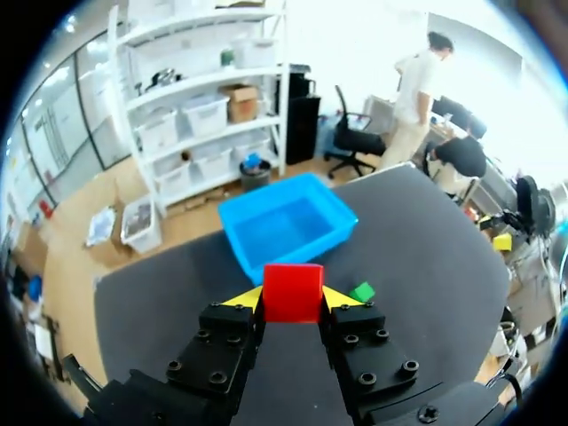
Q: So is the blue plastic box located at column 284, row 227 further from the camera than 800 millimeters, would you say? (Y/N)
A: N
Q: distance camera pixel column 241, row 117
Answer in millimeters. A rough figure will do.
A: 1165
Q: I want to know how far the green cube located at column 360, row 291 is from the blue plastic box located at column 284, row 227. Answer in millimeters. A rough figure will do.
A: 211
